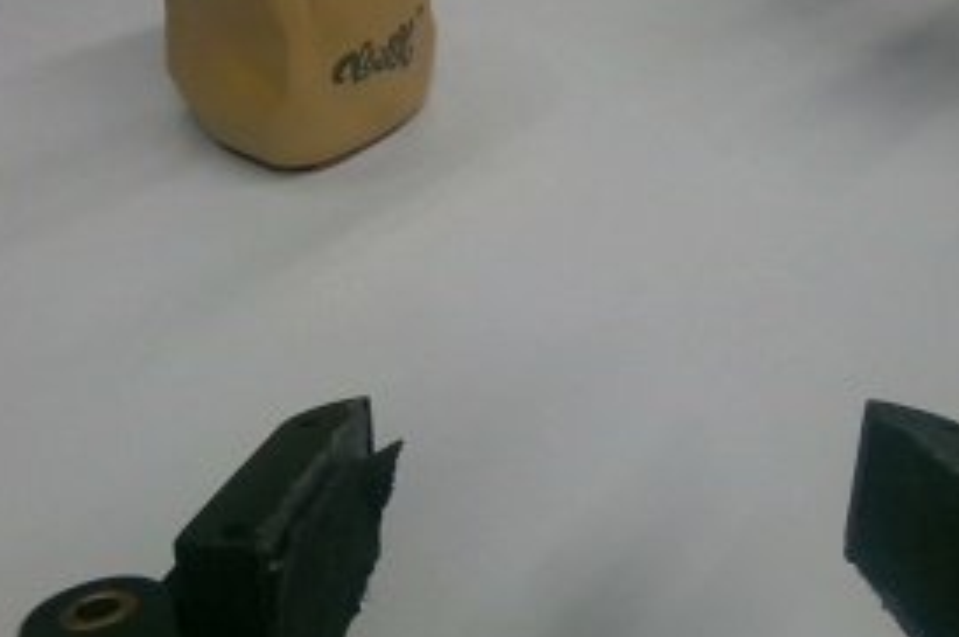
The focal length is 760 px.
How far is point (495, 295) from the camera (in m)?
0.225
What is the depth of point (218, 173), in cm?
23.7
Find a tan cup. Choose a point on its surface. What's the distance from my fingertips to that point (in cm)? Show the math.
Where the fingertips would meet: pixel (614, 453), depth ≈ 11.4 cm
Tan cup: pixel (299, 57), depth ≈ 21.1 cm
Ahead = object depth - fingertip depth = 21.1 - 11.4 = 9.7 cm
Right of the fingertips ≈ -8.0 cm
Down from the fingertips ≈ -10.4 cm
Distance = √(ahead² + right² + down²) = √(9.7² + (-8.0)² + (-10.4)²) = 16.3 cm
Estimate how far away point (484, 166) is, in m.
0.259
